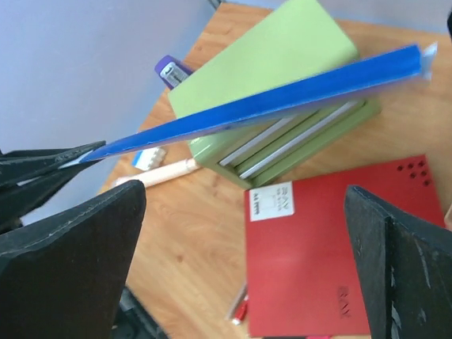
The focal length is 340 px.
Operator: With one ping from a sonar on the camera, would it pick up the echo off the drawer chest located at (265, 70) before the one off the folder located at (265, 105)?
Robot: no
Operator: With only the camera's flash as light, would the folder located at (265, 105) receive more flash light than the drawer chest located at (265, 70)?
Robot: yes
